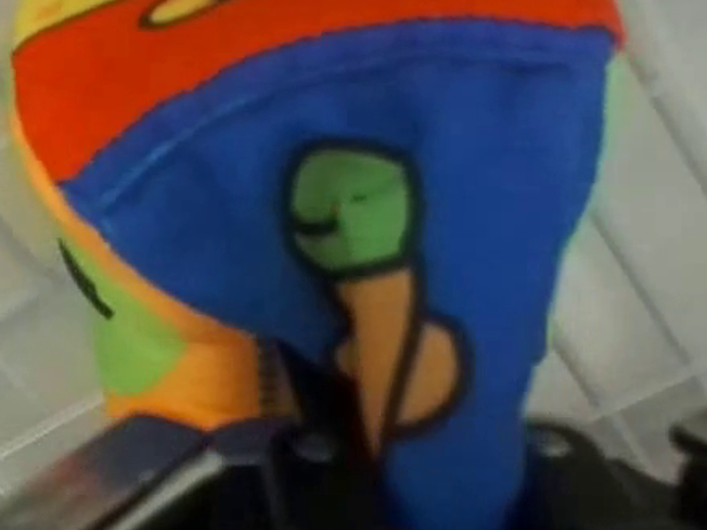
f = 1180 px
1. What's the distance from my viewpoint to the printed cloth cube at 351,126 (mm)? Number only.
126
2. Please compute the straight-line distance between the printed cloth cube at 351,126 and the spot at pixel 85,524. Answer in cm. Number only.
5.0
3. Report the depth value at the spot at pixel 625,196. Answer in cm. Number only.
23.1
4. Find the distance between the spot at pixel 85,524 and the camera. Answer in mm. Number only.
110
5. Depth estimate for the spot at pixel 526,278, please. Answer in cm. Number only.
12.7
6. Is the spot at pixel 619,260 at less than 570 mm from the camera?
Yes.
